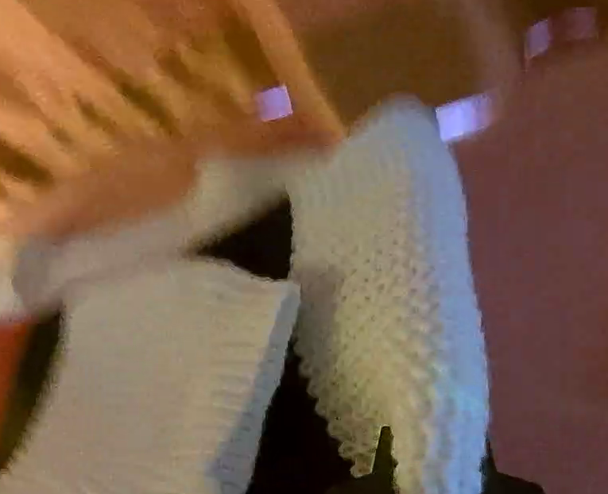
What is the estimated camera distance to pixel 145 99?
289mm

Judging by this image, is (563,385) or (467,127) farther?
(467,127)

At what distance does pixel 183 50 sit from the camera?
0.853 feet

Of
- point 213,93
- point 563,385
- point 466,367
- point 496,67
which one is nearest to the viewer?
point 466,367

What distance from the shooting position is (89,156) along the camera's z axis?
1.093ft

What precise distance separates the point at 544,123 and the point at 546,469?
6.97 inches

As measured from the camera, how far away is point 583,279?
18.2 centimetres

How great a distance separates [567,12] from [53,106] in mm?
307

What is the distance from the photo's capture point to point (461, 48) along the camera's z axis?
7.40 inches

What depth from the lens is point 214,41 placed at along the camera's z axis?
25.7 cm

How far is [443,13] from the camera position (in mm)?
175

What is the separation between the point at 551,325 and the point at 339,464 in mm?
107

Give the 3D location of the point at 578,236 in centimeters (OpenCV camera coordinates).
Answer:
(12.1, -0.8, 19.4)

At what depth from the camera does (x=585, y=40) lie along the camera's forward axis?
21.6 cm

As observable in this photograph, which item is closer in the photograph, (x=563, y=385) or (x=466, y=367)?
(x=466, y=367)

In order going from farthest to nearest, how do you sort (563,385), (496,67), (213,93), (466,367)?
(213,93), (496,67), (563,385), (466,367)

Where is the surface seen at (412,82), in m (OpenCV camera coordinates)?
(0.043, -0.072, 0.200)

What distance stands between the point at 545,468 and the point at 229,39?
0.853 feet

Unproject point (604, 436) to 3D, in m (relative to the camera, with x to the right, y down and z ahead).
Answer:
(0.106, 0.067, 0.141)

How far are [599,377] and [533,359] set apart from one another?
28 millimetres

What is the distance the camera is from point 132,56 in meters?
0.260

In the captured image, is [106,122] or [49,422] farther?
[106,122]
